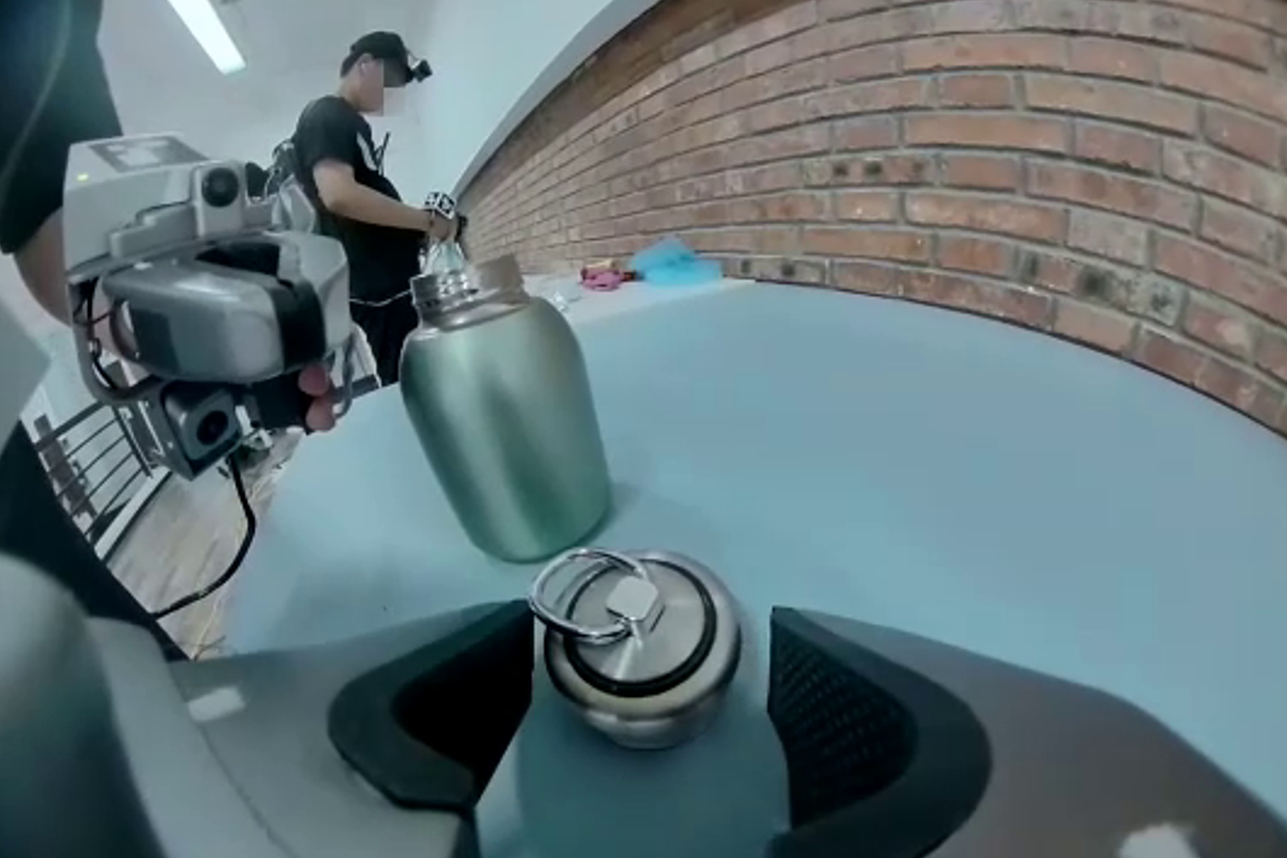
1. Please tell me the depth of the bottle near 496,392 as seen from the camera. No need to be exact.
Roughly 12 centimeters
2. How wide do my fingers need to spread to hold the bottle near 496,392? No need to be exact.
Roughly 7 centimeters
